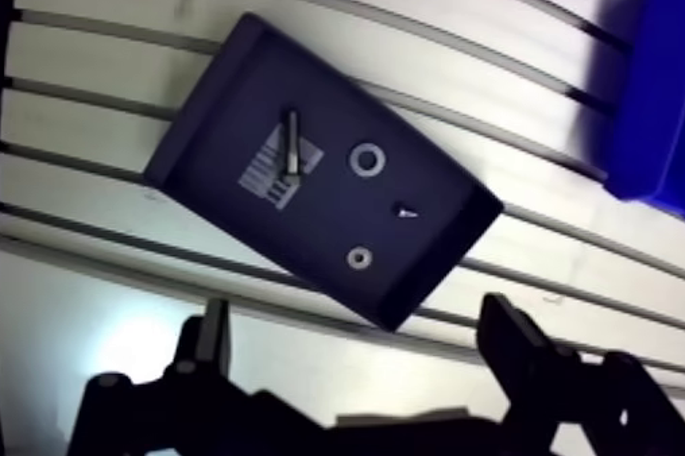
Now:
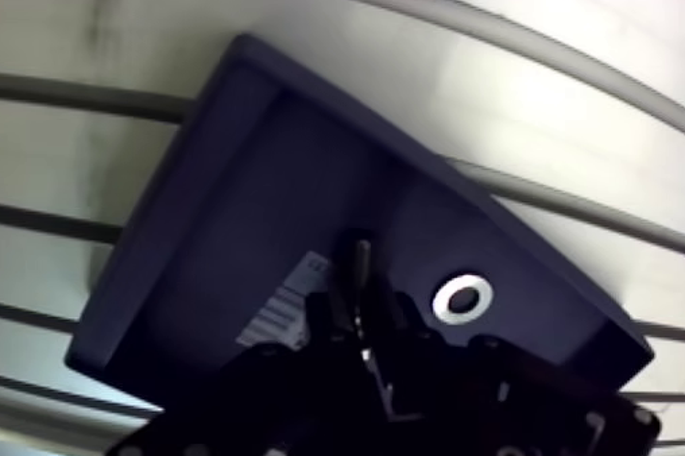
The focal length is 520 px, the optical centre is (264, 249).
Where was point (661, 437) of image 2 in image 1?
[567, 333]
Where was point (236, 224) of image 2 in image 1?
[241, 106]
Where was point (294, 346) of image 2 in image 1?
[270, 187]
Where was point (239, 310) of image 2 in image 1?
[239, 160]
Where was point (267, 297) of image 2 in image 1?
[256, 151]
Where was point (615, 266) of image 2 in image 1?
[472, 152]
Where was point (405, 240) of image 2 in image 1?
[329, 119]
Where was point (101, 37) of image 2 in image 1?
[182, 11]
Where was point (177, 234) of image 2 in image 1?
[213, 95]
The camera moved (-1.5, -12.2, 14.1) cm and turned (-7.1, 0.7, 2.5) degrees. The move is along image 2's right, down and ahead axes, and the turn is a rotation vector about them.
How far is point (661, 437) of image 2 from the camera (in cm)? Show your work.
Match in image 1: (567, 333)
Lens distortion: too large to triangulate
Depth ≈ 27.0 cm
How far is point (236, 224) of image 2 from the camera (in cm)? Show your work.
Match in image 1: (241, 106)
Lens distortion: small
With the camera's turn undone = (241, 106) rotated by (7.1, -0.7, -2.5) degrees = (226, 35)
Shift in y = 35 − 224 = -189 px
Pixels from centre = 35 − 249 = -214 px
Depth = (focal length × move down − pixels from centre × move ahead) ÷ shift = (520 × (-12.2) − (-214) × 14.1) ÷ (-189) = (-6344 − (-3017.4)) ÷ (-189) = -3326.6 ÷ (-189) = 17.6 cm
